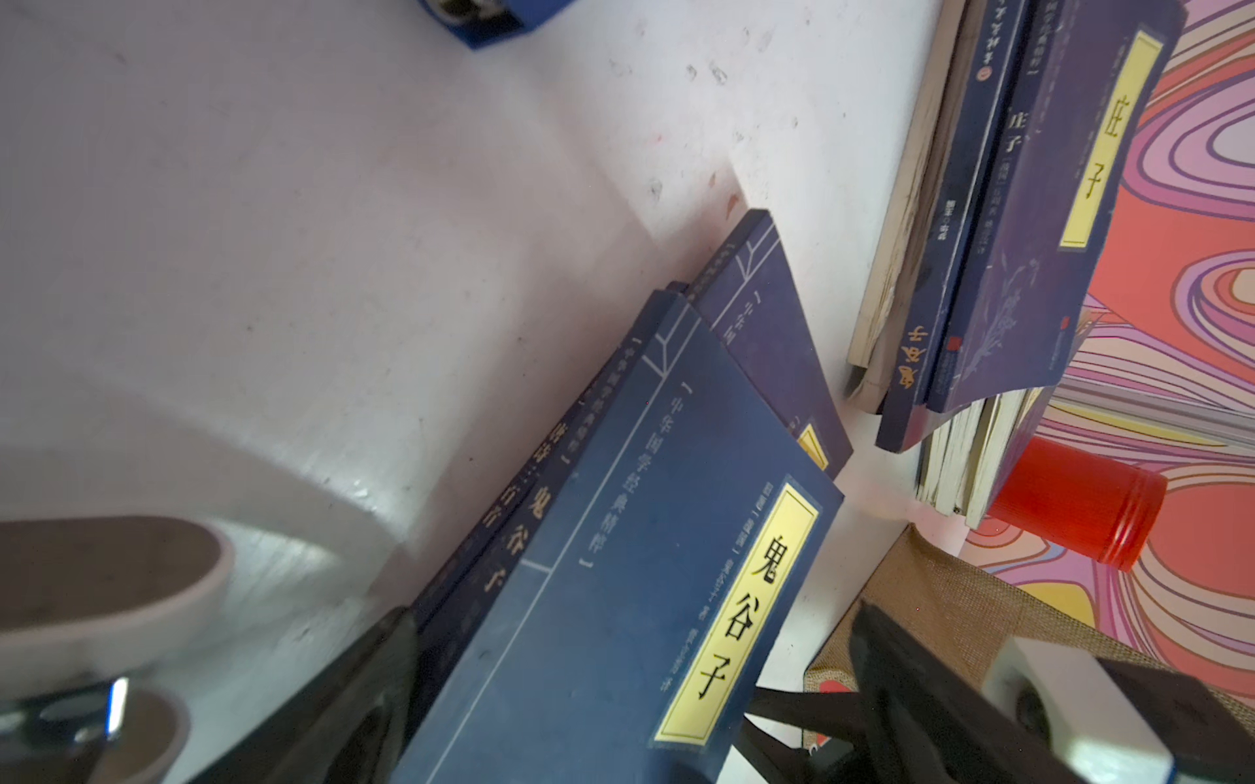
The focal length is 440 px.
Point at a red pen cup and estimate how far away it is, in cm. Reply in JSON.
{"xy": [1074, 496], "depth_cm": 47.1}
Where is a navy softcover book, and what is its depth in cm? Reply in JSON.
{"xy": [742, 292], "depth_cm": 13.2}
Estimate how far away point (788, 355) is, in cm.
15.6
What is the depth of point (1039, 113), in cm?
18.5
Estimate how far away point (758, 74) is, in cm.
13.8
